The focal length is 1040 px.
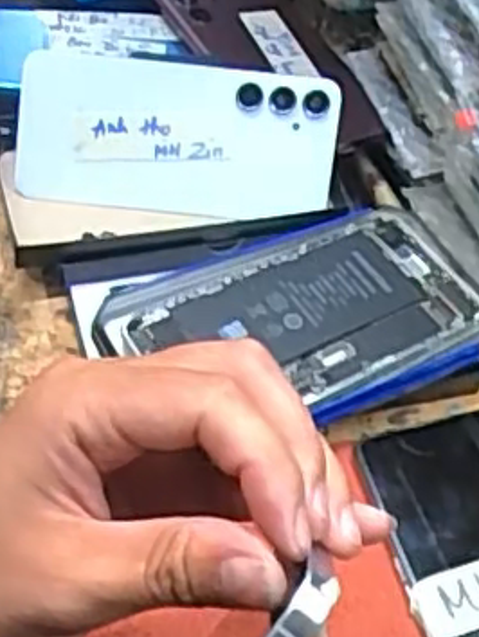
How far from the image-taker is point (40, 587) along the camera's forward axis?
0.280m

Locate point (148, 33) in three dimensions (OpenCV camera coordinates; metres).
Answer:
(-0.052, -0.164, 0.582)

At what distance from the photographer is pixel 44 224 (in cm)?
52.7

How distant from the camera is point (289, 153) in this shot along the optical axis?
52.4 cm

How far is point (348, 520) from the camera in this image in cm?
29.8

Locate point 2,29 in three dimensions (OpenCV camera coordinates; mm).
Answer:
(-130, -159, 554)

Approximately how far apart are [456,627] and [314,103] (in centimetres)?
24.8

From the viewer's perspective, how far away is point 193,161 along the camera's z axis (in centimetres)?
51.8

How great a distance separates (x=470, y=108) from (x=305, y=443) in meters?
0.240

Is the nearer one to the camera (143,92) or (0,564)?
(0,564)

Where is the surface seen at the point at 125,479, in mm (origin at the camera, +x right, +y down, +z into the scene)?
(-37, 51, 335)

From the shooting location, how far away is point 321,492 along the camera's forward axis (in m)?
0.289

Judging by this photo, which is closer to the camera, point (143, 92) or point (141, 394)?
point (141, 394)

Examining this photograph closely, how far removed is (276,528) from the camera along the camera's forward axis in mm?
271

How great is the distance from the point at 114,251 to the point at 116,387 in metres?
0.221

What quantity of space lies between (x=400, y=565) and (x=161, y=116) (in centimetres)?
23.7

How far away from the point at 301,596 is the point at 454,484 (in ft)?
0.660

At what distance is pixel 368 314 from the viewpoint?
1.595 feet

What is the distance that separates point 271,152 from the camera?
52.2cm

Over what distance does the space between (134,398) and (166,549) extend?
40mm
